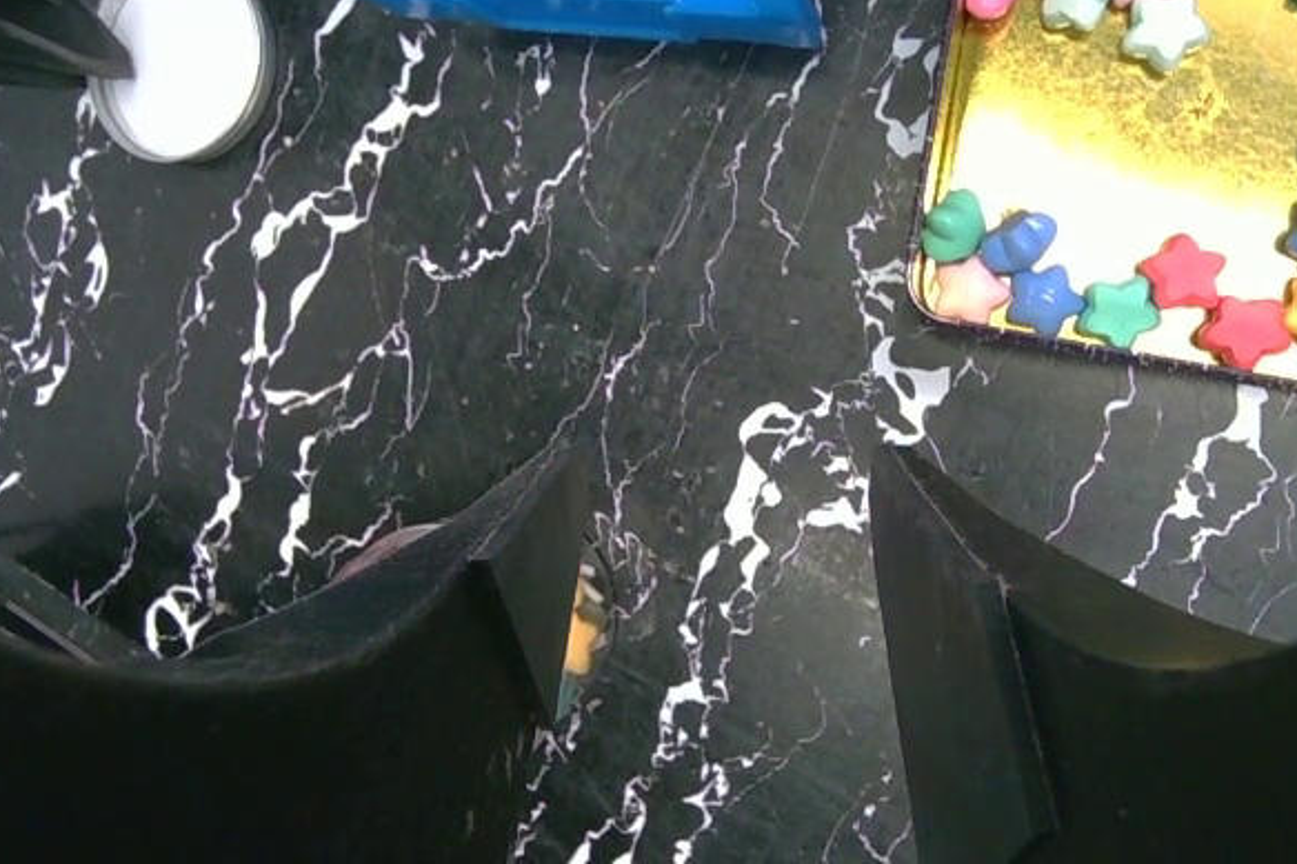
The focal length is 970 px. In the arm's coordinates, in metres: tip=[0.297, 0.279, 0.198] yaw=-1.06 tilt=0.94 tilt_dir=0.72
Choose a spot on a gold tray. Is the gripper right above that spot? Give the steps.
Gold tray: pixel (1100, 143)
Going straight down, the gripper lands at: (876, 414)
Offset right in the image ≈ 0.072 m
Offset up in the image ≈ 0.085 m
Image right, in the arm's axes = (cos(yaw), sin(yaw)) = (cos(-1.06), sin(-1.06)) = (0.489, -0.872)
Image up, in the arm's axes = (-sin(yaw), cos(yaw)) = (0.872, 0.489)
Move = offset right × image right + offset up × image up = 0.072 × (0.489, -0.872) + 0.085 × (0.872, 0.489) = (0.109, -0.021) m
Goal = tip + move = (0.297, 0.279) + (0.109, -0.021) = (0.406, 0.258) m
Length of the move = √(0.109² + (-0.021)²) = 0.111 m
Lined up (within 0.02 m)? 0.111 ≥ 0.02, so no
